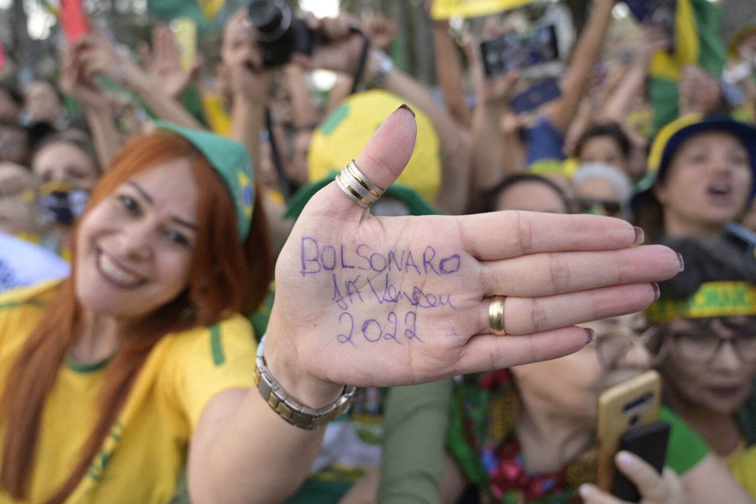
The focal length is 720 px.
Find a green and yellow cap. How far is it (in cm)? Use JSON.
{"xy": [226, 168], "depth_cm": 96.1}
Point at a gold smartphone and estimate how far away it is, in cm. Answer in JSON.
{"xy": [623, 418], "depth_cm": 79.8}
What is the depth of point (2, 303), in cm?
98.7
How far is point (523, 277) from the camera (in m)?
0.598
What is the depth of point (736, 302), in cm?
99.3
